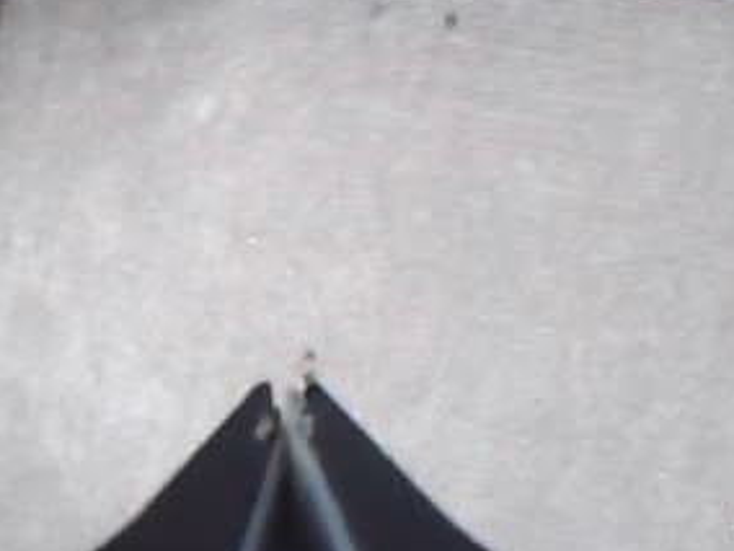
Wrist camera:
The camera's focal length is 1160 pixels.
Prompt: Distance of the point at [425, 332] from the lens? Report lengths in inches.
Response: 14.2 inches

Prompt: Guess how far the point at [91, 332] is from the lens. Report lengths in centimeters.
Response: 39.6 centimeters

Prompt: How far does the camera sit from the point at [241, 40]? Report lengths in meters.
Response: 0.380 meters

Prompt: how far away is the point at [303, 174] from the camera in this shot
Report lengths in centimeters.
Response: 37.3 centimeters

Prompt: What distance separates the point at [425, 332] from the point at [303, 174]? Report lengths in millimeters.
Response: 64 millimeters

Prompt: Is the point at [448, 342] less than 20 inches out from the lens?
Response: yes

